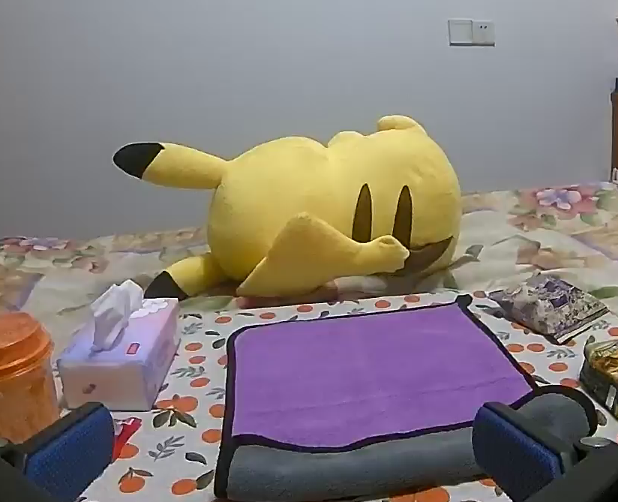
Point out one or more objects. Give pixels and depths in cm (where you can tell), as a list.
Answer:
- orange cup (7, 377): 34.1 cm
- tissue box (123, 351): 50.6 cm
- yellow plush toy (329, 208)
- purple towel (367, 370): 55.7 cm
- purple packet (550, 310): 61.4 cm

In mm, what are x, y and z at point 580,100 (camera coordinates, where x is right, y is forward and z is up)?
(1031, 1895, 580)

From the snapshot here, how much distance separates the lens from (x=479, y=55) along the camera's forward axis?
71.93 inches

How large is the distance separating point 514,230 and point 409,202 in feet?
1.157

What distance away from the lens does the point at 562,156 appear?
77.15 inches

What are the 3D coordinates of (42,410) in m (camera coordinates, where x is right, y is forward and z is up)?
(-0.200, 0.372, -0.117)

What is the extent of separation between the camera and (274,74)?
1.798 meters

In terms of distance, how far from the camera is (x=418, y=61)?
1822 mm

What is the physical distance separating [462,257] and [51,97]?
1.506 m

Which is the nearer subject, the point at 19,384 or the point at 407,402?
the point at 19,384

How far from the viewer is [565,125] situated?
192.1cm

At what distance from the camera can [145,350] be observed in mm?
511

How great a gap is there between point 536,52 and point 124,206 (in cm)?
158.3

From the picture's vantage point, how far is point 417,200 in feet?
2.628

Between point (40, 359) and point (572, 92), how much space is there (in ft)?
6.712

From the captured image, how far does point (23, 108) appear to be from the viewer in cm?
173.0

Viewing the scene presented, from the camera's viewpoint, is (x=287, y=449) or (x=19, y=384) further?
(x=287, y=449)

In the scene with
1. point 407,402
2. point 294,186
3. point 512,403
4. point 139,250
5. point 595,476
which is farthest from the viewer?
point 139,250
